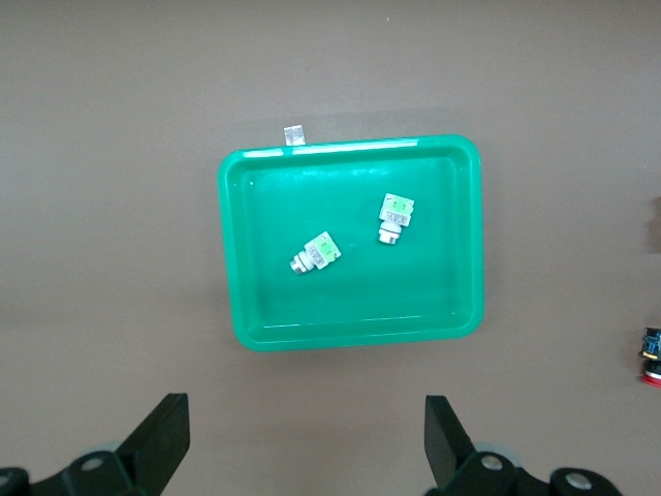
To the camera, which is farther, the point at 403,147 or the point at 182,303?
the point at 182,303

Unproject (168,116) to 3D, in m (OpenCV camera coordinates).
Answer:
(-0.215, -0.178, 0.520)

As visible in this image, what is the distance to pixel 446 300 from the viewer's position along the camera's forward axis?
21.89 inches

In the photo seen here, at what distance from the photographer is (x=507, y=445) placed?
0.589m

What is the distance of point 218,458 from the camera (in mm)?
589

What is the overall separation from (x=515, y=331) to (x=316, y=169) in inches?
14.12

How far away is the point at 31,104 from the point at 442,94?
0.535 metres

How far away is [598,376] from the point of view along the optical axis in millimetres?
575

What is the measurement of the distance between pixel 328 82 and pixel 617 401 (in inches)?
24.05

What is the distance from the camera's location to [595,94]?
0.520m

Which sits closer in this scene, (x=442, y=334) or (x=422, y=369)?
(x=442, y=334)

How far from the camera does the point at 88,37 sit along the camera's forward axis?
0.506 meters

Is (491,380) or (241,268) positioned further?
(491,380)

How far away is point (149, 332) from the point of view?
561 mm

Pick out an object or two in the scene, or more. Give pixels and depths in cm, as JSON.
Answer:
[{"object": "green tray", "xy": [351, 332], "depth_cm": 54.1}]

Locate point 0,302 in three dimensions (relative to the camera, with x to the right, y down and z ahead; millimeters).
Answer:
(-464, 69, 553)

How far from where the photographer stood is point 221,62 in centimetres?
51.1

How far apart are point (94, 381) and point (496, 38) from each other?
72.2 centimetres
